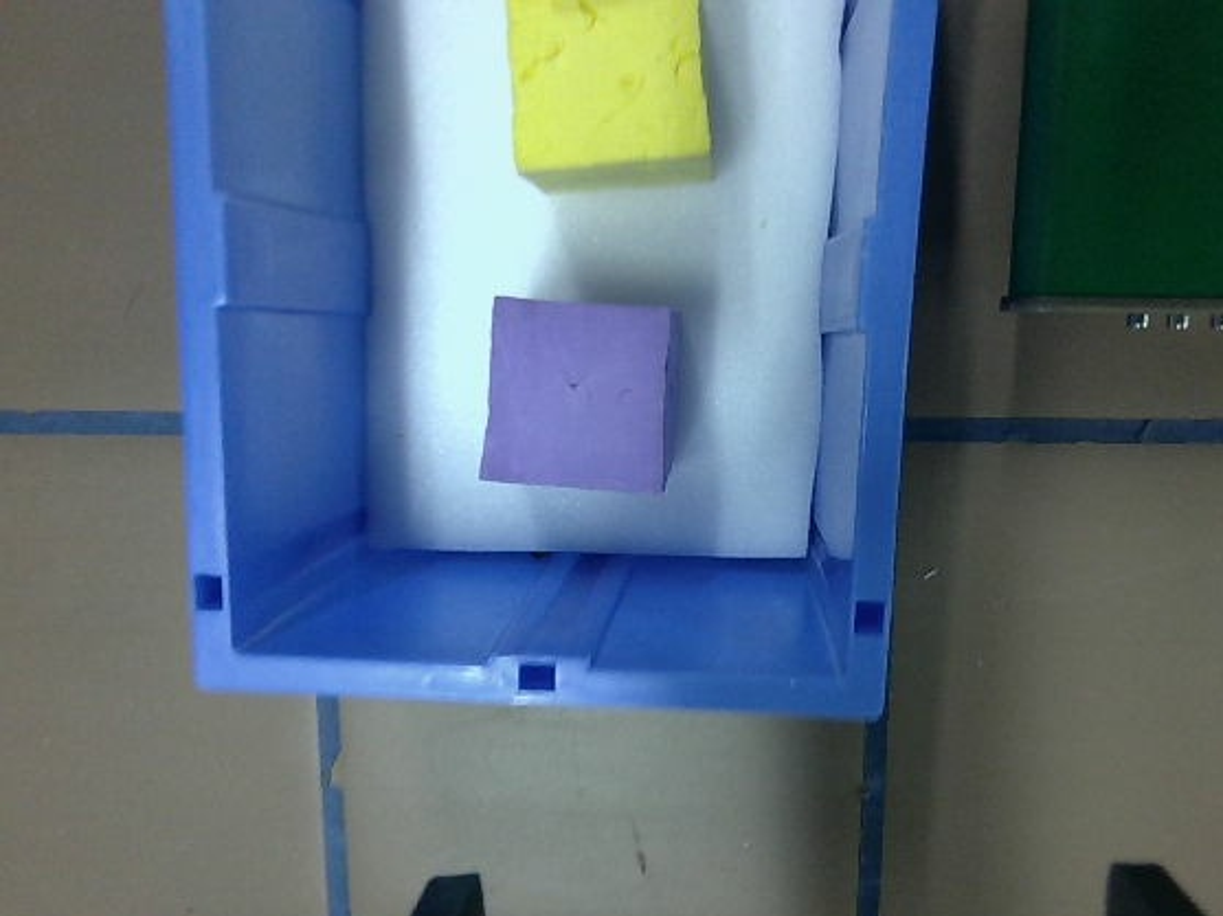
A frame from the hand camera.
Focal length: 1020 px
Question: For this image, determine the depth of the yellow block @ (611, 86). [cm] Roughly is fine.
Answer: Measured from the camera, the yellow block @ (611, 86) is 29 centimeters away.

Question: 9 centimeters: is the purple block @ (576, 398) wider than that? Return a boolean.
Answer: False

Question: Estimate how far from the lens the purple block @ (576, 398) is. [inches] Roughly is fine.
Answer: From the viewpoint of this photo, the purple block @ (576, 398) is 12 inches away.

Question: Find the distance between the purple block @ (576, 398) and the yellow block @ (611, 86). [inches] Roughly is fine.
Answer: The straight-line distance between the purple block @ (576, 398) and the yellow block @ (611, 86) is 4 inches.

